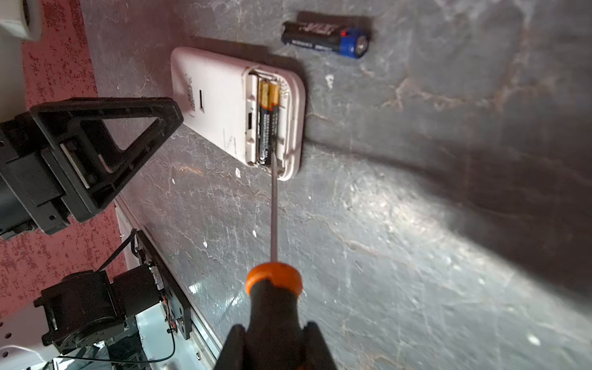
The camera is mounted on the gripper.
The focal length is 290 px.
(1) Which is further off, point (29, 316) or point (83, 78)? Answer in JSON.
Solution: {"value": "point (83, 78)"}
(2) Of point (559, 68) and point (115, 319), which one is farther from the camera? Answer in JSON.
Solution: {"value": "point (115, 319)"}
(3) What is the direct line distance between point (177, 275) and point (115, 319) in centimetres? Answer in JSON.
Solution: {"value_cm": 9.1}
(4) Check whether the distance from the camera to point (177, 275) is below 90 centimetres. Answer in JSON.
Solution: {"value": true}
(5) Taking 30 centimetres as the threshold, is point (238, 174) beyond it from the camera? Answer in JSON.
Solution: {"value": false}
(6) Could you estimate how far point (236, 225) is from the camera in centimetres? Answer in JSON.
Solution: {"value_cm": 23.1}
